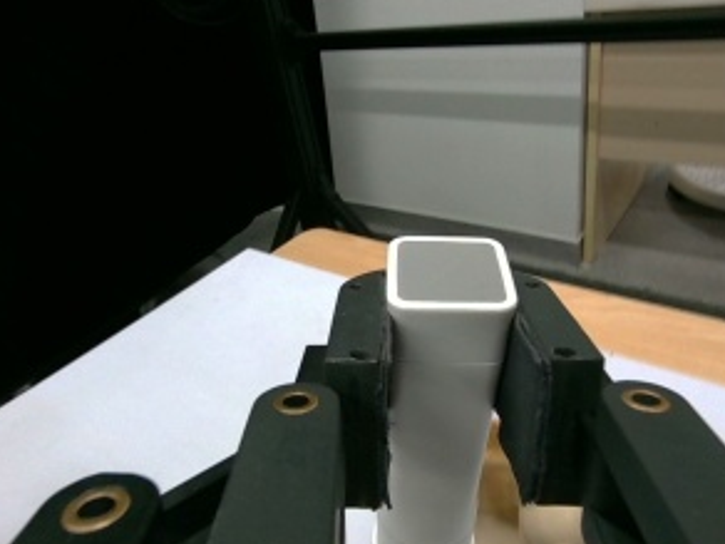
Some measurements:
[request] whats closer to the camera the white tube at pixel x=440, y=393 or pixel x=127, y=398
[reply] the white tube at pixel x=440, y=393
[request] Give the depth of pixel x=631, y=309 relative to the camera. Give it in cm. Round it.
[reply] 44 centimetres
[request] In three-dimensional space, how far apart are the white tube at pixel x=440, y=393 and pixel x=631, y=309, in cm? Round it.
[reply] 41 centimetres
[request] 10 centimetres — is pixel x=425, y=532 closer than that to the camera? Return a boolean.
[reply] false
